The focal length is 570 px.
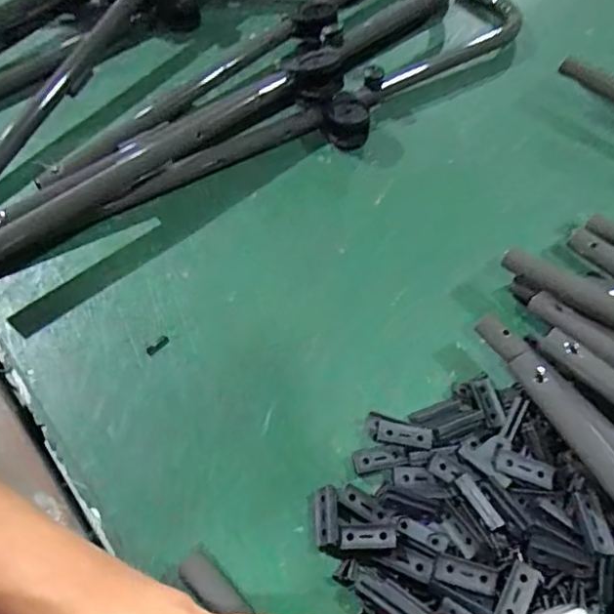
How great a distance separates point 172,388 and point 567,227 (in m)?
0.367

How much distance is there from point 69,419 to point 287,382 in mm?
151

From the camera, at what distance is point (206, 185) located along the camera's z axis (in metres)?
0.506

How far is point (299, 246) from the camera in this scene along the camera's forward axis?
0.478 meters

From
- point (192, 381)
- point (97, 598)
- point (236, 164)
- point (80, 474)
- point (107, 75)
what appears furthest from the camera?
point (107, 75)

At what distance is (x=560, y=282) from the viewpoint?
420mm

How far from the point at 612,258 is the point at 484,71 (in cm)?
29.1

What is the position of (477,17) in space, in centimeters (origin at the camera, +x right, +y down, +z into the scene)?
(20.1, -34.1, 66.2)

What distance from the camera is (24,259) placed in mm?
455

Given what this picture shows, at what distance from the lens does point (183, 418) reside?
15.21 inches

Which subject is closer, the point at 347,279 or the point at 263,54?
the point at 347,279

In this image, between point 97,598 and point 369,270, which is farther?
point 369,270

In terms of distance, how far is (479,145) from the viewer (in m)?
0.540

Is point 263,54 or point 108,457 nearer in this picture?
point 108,457

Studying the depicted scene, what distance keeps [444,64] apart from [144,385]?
0.466 m

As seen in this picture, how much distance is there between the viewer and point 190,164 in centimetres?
50.1

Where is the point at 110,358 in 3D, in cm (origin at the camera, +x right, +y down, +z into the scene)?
(-14.3, 3.8, 41.0)

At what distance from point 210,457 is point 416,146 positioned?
1.132ft

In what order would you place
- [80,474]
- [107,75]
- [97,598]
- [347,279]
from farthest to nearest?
[107,75]
[347,279]
[80,474]
[97,598]

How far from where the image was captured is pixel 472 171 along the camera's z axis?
20.42 inches

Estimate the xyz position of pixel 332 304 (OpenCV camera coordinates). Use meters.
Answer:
(0.020, -0.002, 0.449)

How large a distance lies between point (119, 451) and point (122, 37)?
468mm

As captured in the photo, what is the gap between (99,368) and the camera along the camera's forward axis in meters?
0.406
